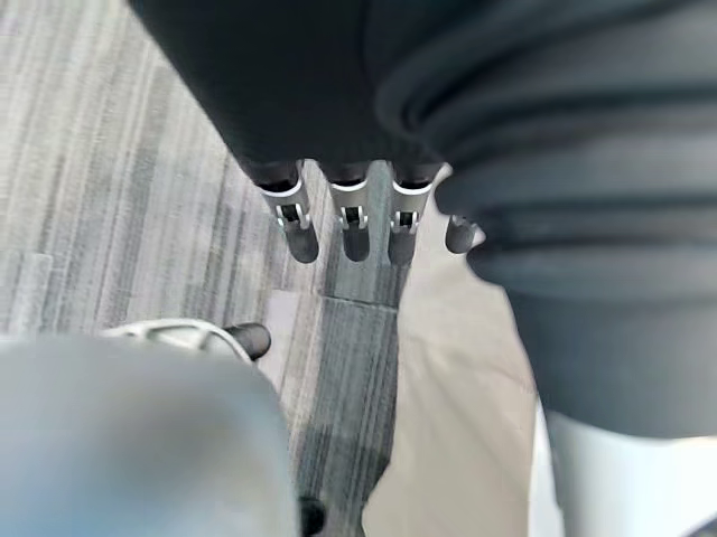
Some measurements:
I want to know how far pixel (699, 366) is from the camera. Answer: Pixel (699, 366) sits about 5.2 cm away.
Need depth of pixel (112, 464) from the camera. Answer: About 11.7 cm from the camera.
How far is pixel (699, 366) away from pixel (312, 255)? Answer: About 14.6 cm.
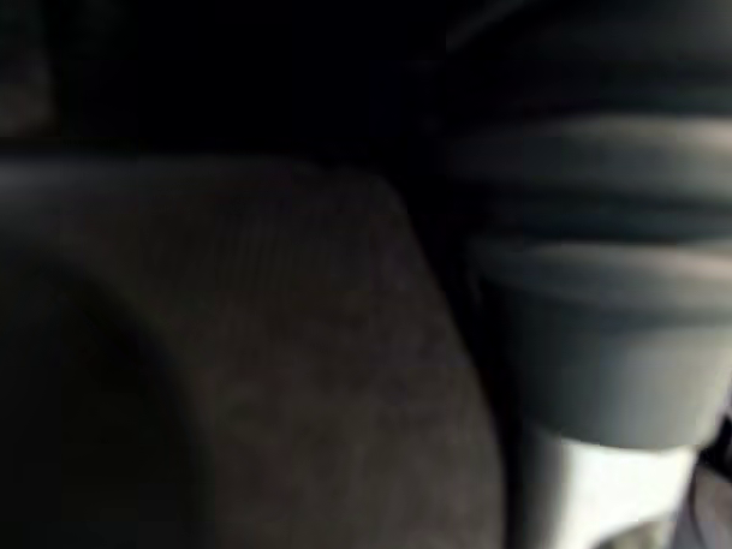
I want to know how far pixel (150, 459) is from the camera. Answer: Pixel (150, 459) sits about 8.8 cm away.
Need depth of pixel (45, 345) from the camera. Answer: About 9.3 cm from the camera.
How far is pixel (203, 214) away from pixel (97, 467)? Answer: About 6.8 cm.
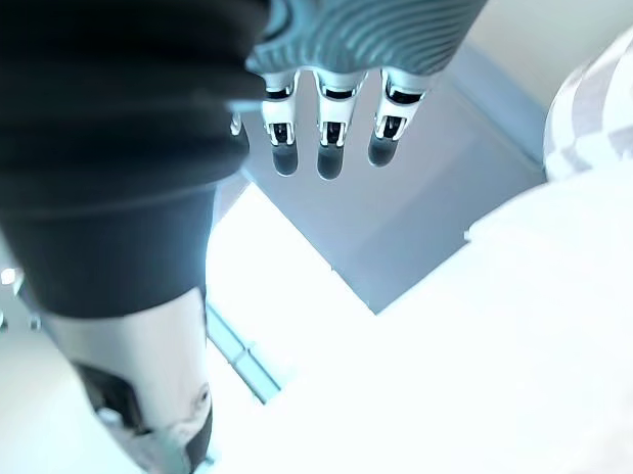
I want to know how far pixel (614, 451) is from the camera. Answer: Pixel (614, 451) sits about 10.2 cm away.
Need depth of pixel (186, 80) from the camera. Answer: About 4.8 cm from the camera.
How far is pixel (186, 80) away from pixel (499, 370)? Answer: About 16.1 cm.
